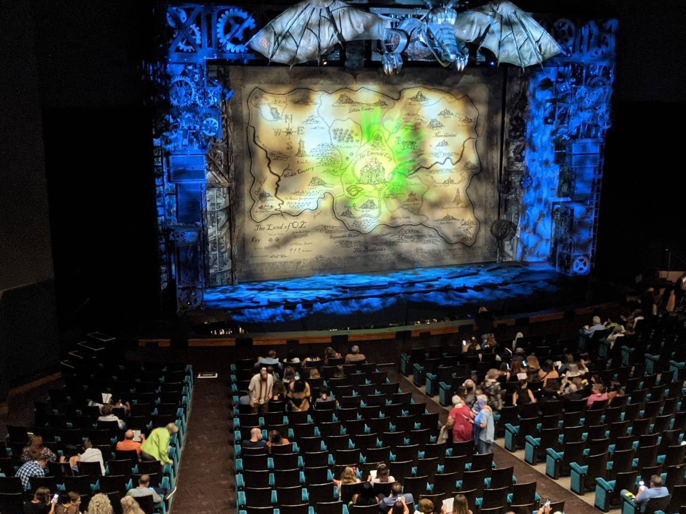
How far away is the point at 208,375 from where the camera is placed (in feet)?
52.6

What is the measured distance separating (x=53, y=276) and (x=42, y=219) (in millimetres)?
1163

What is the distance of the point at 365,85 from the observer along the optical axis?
20.1 m

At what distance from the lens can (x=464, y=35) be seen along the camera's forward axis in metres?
19.4

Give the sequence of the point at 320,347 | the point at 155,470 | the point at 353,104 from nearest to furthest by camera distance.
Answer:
the point at 155,470, the point at 320,347, the point at 353,104

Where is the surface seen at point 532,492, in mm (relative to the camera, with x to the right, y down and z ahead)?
(1992, 2467, 8866)

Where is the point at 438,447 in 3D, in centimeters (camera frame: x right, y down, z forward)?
(116, 230, 1029)

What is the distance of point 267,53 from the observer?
1817 centimetres

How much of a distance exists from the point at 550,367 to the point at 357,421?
385 cm

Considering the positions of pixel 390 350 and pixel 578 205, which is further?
pixel 578 205

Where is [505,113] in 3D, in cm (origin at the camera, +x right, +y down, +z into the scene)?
(400, -349, 2130)

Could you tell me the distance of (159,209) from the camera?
59.9 feet

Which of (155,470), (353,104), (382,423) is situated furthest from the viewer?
(353,104)

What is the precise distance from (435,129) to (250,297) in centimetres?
604

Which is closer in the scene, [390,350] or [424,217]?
[390,350]

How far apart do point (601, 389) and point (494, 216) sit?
948 cm

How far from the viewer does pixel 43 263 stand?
17360mm

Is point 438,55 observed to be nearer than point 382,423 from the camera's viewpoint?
No

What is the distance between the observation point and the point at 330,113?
19994mm

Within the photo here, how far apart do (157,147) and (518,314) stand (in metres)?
8.49

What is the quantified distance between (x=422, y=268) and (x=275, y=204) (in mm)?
4025

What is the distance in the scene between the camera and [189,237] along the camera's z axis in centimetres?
1846

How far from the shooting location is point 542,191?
849 inches
